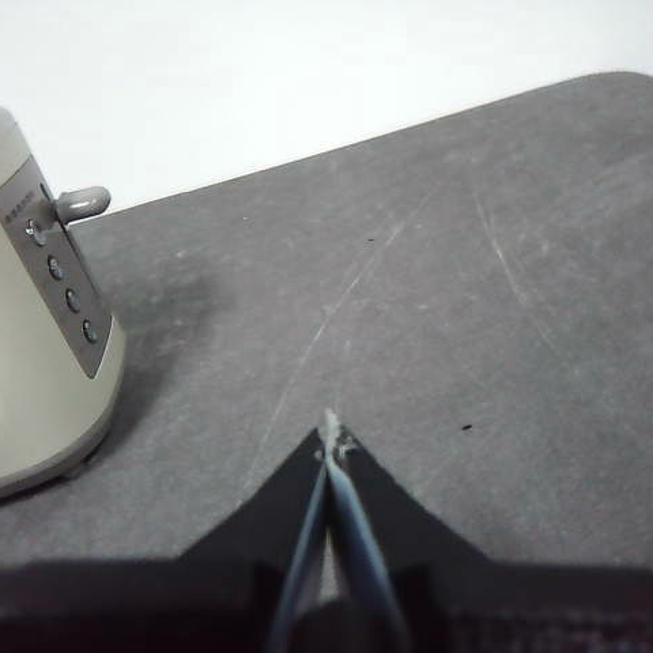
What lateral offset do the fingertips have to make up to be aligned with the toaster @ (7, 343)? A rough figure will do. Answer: 16 centimetres to the left
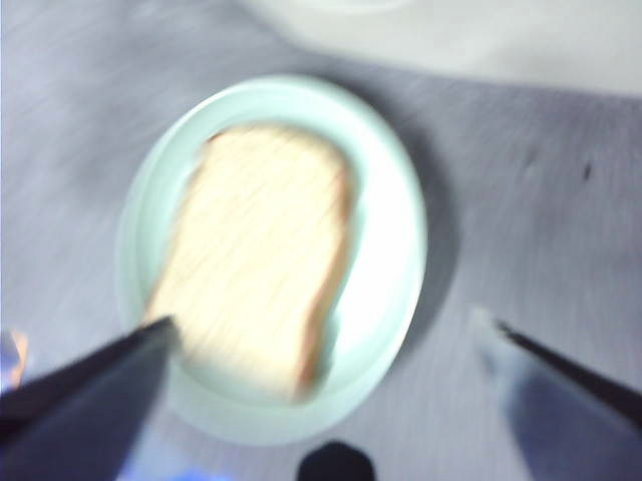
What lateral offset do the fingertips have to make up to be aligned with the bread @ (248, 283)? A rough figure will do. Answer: 5 centimetres to the left
